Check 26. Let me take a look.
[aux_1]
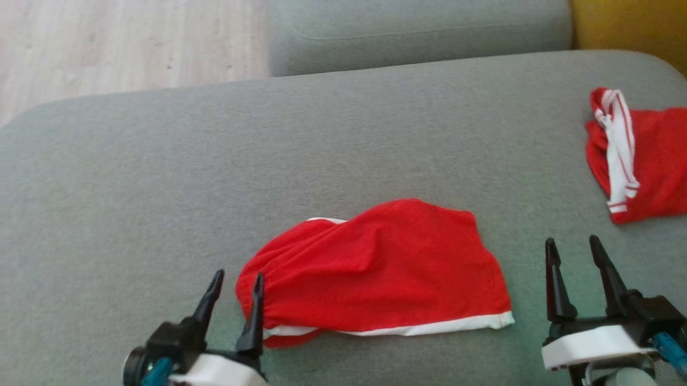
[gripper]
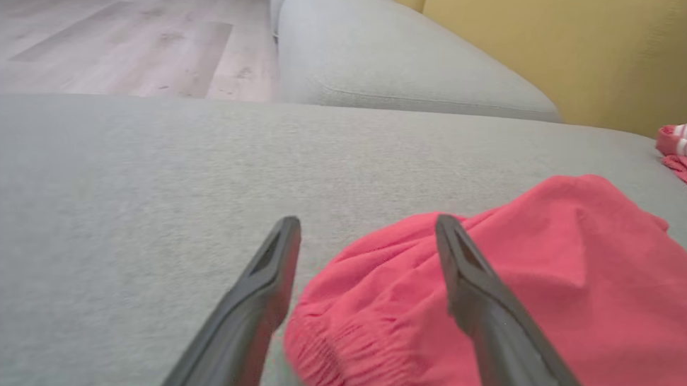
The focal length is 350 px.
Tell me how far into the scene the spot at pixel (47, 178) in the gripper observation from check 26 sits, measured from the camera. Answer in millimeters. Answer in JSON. {"value_mm": 248}
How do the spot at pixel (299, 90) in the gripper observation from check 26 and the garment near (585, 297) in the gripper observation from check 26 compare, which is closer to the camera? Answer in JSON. {"value": "garment near (585, 297) in the gripper observation from check 26"}
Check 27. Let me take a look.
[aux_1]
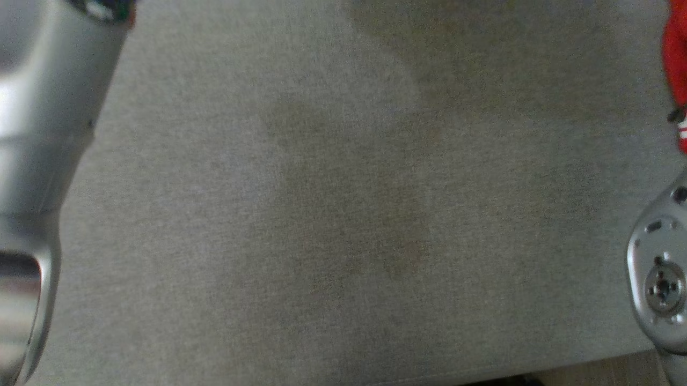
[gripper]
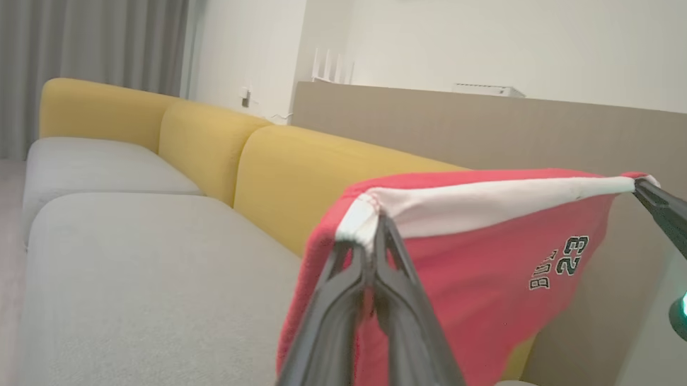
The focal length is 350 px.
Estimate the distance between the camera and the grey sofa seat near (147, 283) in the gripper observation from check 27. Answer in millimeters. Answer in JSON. {"value_mm": 658}
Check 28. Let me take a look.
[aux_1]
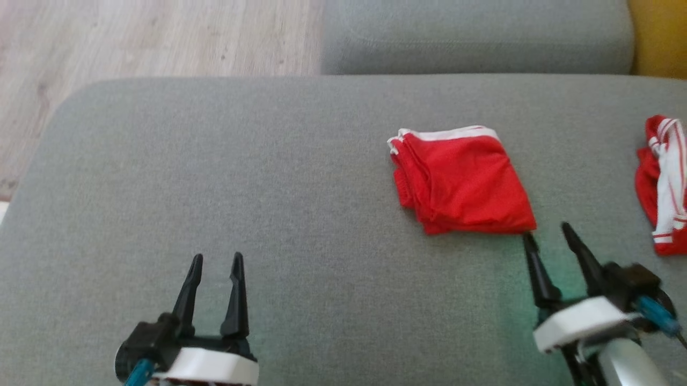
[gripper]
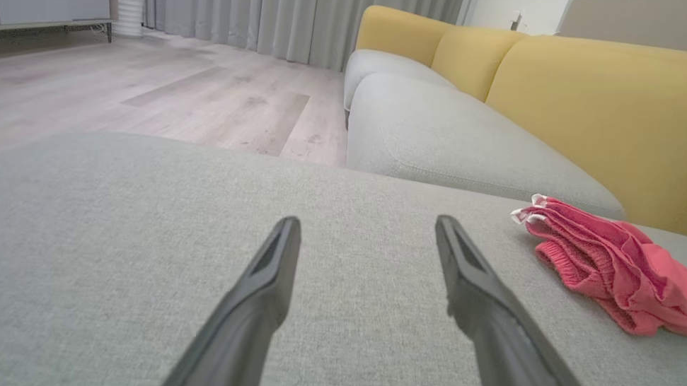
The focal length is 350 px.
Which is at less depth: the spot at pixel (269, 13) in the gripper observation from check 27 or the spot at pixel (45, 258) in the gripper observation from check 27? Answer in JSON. {"value": "spot at pixel (45, 258) in the gripper observation from check 27"}
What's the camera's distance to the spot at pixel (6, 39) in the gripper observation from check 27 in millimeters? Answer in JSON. {"value_mm": 2269}
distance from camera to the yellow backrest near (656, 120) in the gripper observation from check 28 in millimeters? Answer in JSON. {"value_mm": 713}
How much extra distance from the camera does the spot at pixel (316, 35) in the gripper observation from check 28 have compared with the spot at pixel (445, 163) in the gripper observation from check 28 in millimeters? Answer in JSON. {"value_mm": 2647}
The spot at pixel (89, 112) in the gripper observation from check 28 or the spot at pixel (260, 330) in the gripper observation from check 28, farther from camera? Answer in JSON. {"value": "spot at pixel (89, 112) in the gripper observation from check 28"}
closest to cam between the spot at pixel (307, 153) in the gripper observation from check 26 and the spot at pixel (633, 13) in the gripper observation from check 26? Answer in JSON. {"value": "spot at pixel (307, 153) in the gripper observation from check 26"}
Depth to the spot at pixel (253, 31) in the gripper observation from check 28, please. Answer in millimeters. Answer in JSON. {"value_mm": 3275}
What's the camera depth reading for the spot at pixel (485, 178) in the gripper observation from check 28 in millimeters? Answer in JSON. {"value_mm": 632}
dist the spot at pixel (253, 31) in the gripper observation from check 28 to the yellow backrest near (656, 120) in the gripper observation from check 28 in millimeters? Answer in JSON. {"value_mm": 3271}
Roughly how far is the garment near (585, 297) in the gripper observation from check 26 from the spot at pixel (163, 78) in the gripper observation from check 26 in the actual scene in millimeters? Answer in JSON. {"value_mm": 1459}
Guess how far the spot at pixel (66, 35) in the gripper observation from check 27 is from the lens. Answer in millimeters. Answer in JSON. {"value_mm": 2458}
